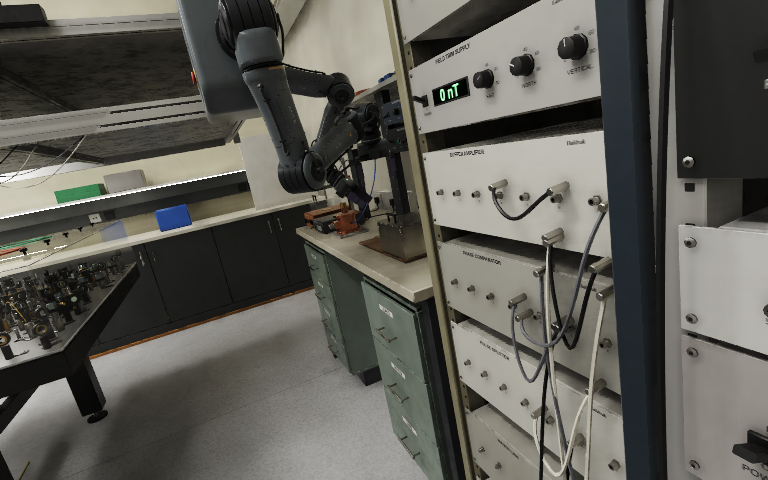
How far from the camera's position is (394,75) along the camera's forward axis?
5.047ft

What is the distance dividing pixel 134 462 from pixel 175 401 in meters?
0.514

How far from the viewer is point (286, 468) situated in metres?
1.796

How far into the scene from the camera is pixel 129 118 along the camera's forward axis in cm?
143.1

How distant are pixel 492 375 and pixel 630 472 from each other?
463 mm

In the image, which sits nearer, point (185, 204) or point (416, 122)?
point (416, 122)

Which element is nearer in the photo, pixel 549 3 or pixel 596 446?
pixel 549 3

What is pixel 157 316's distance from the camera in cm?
366.1

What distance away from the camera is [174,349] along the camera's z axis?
3.347 meters

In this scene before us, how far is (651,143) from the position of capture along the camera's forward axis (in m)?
0.307

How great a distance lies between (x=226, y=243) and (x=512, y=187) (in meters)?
3.591

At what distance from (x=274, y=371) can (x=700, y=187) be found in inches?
106.95

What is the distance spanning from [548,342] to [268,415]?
2000mm

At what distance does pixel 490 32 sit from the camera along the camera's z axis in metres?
0.600

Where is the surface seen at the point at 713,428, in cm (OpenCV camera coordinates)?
(25.9, 14.8, 31.8)

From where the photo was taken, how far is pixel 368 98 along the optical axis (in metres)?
1.950

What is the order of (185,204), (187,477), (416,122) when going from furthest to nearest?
(185,204)
(187,477)
(416,122)

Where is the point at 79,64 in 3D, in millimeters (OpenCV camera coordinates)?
(-1320, -761, 1752)

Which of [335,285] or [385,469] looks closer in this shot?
[385,469]

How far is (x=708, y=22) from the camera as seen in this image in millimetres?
252

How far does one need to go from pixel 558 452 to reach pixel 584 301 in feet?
1.187

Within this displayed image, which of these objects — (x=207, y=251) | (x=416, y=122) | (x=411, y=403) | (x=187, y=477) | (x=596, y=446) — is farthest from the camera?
(x=207, y=251)

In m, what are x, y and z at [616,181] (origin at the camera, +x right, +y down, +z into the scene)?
(0.189, -0.048, 0.328)
